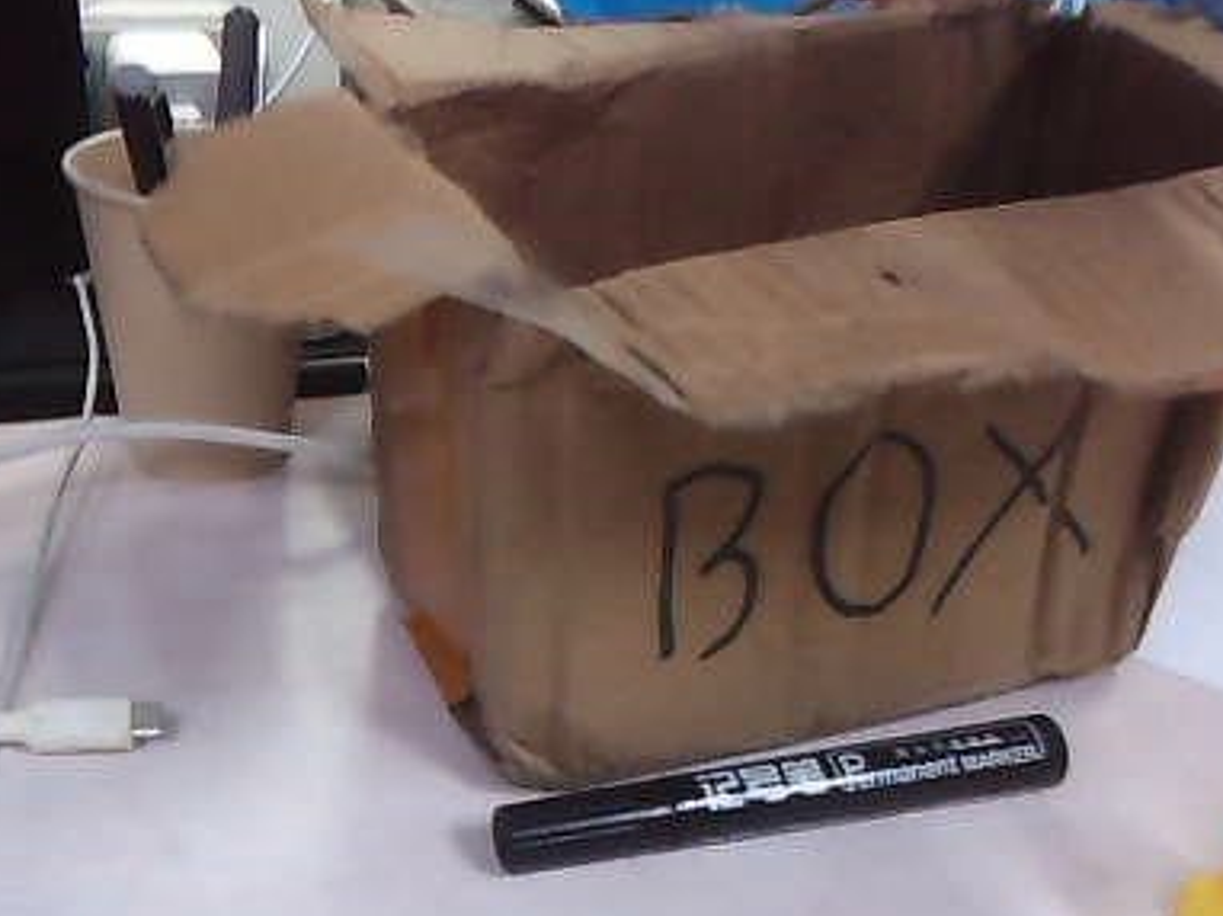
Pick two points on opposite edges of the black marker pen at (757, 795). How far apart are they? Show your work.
Actual size ≈ 13.8 cm
Edges: (493, 839), (1065, 745)
Apparent size = sqrt((1065 - 493)^2 + (839 - 745)^2) = 580 px
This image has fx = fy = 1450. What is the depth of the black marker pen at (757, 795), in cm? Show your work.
Depth = focal length * actual size / apparent size = 1450 * 13.8 / 580 = 34.5 cm
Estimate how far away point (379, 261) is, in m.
0.264
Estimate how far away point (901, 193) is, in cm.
39.2
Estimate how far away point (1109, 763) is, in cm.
35.7
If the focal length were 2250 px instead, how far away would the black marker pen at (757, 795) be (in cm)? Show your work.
Depth = focal length * actual size / apparent size = 2250 * 13.8 / 580 = 53.5 cm
